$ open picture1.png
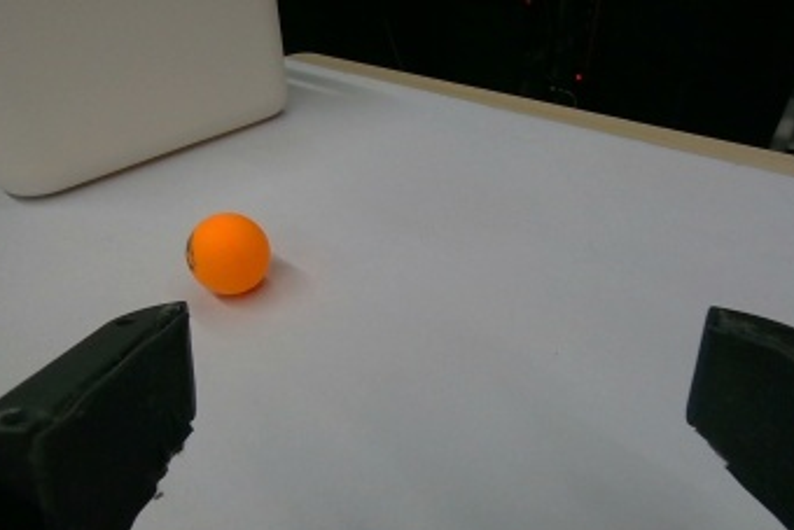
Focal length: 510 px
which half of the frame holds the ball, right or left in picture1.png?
Left
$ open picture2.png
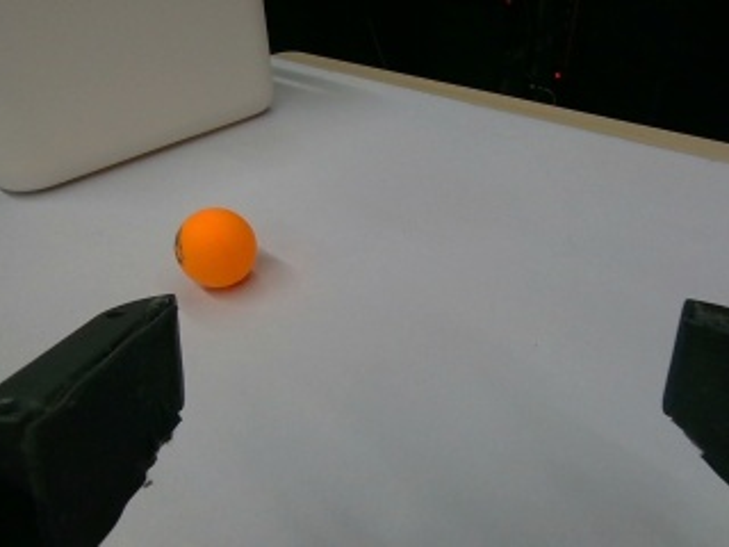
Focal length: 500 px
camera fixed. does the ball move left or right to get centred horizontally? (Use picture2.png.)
Right
